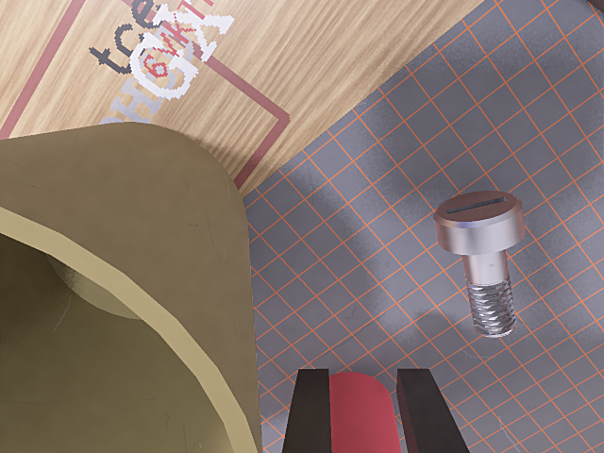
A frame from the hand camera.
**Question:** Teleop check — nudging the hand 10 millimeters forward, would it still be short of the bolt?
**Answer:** Yes

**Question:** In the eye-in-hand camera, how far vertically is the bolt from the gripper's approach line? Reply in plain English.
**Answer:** 27 millimeters up in the tool frame.

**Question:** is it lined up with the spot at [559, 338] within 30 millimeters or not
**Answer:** No

